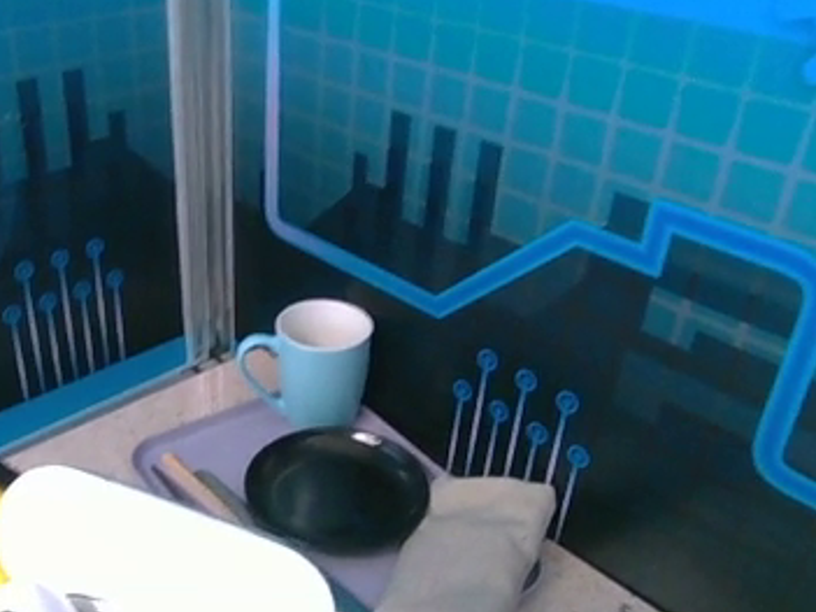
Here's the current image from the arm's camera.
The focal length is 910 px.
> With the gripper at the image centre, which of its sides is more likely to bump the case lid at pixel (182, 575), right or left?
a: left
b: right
a
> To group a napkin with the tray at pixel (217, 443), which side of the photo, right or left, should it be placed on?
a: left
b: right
a
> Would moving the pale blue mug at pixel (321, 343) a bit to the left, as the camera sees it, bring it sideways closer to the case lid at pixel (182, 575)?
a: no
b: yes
b
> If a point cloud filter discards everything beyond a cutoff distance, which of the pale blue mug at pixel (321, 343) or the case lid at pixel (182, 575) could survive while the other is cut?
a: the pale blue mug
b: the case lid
b
